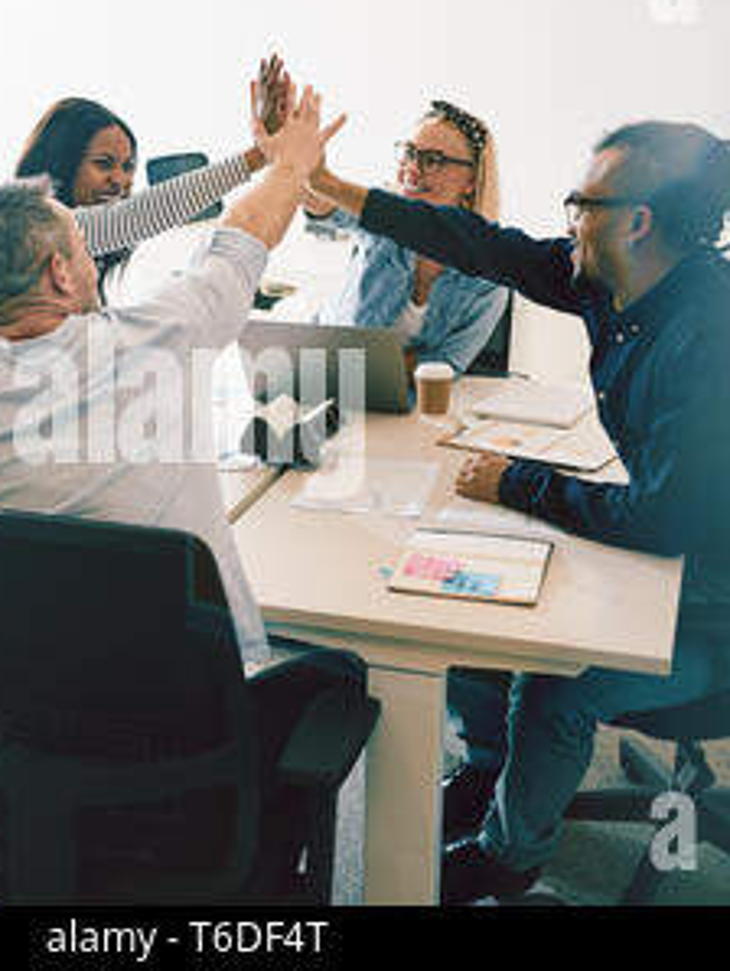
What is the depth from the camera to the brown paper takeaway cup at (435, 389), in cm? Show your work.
Edges: (435, 362), (435, 416)
Actual size parallel to the image plane ≈ 11.5 cm
Size in pixels = 416 - 362 = 54 px
Focal length ≈ 1330 px
Distance = focal length * actual size / size in pixels = 1330 * 11.5 / 54 = 283.2 cm
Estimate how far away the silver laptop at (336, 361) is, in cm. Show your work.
Edges: (243, 359), (410, 374)
Actual size parallel to the image plane ≈ 34.4 cm
Size in pixels = sqrt((410 - 243)^2 + (374 - 359)^2) = 168 px
Distance = focal length * actual size / size in pixels = 1330 * 34.4 / 168 = 272.3 cm
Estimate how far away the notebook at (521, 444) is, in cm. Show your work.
Edges: (442, 445), (612, 445)
Actual size parallel to the image plane ≈ 32.8 cm
Size in pixels = 612 - 442 = 170 px
Distance = focal length * actual size / size in pixels = 1330 * 32.8 / 170 = 256.6 cm
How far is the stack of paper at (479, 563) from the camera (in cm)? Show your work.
Edges: (395, 558), (545, 575)
Actual size parallel to the image plane ≈ 22.4 cm
Size in pixels = sqrt((545 - 395)^2 + (575 - 558)^2) = 151 px
Distance = focal length * actual size / size in pixels = 1330 * 22.4 / 151 = 197.3 cm
